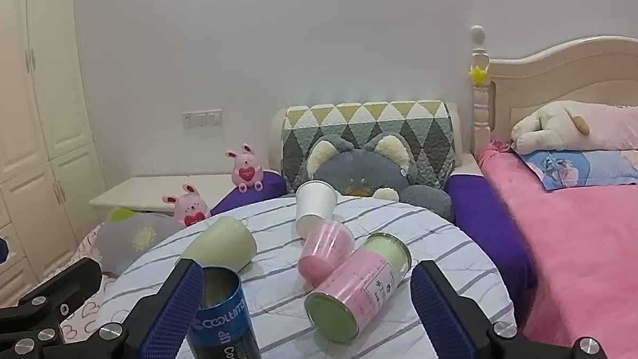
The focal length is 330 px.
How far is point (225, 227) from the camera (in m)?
0.437
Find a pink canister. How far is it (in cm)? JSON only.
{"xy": [342, 306], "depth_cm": 28.7}
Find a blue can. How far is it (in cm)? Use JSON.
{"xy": [220, 335], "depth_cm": 23.8}
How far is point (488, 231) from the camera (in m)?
0.698
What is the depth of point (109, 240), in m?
1.201
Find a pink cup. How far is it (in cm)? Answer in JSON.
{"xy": [330, 241], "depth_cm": 40.4}
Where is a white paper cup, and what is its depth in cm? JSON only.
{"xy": [315, 197], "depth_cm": 52.9}
